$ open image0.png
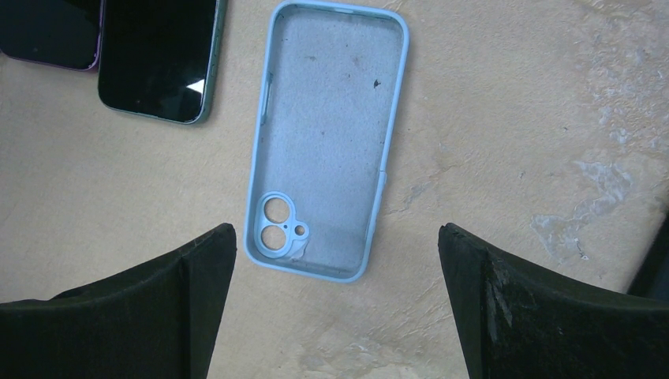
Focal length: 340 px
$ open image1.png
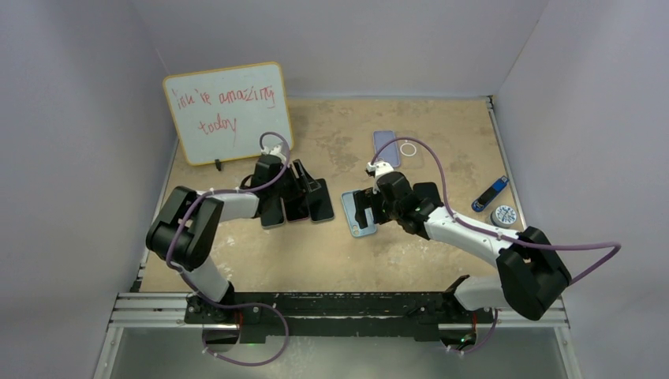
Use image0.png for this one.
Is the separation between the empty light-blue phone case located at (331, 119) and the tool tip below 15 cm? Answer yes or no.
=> yes
